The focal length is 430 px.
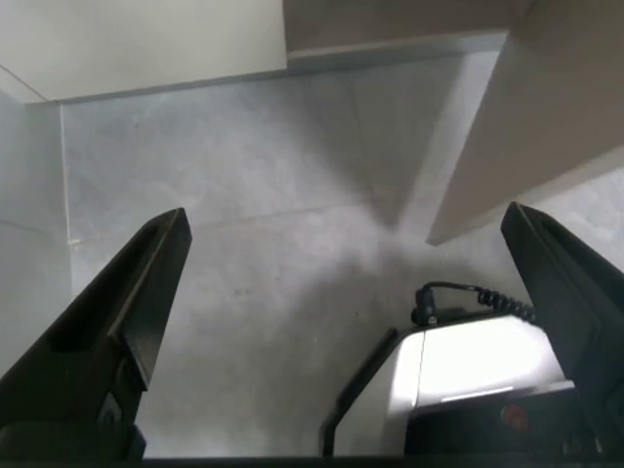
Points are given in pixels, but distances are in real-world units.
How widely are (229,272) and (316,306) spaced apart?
0.518 feet

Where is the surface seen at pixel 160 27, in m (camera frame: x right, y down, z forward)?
(-0.188, -0.255, 0.529)

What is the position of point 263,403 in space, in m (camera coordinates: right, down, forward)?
(-0.080, 0.277, 0.694)

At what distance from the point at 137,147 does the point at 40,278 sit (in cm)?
26.2

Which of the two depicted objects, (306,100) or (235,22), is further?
(306,100)

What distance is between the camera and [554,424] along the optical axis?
47.7 cm

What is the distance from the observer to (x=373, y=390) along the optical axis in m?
0.481

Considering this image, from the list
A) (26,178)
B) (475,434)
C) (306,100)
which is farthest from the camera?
(306,100)

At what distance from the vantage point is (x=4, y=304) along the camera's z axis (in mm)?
563

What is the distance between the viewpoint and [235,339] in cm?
70.8

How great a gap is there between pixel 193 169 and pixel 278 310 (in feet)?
0.935

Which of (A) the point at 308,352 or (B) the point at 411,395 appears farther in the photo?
(A) the point at 308,352

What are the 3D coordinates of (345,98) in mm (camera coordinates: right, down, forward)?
(59, -247, 777)

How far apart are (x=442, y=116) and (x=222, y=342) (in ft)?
1.834

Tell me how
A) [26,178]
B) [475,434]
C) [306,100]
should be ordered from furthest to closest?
[306,100] → [26,178] → [475,434]

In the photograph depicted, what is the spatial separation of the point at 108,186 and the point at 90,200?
0.039m

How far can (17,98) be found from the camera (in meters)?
0.608

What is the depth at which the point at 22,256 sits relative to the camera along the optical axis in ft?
2.012

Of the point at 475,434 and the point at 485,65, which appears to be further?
the point at 485,65

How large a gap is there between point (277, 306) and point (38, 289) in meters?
0.362

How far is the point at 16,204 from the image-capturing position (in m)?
0.610

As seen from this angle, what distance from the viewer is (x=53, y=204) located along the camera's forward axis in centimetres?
70.0

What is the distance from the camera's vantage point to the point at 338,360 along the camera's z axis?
0.706 m
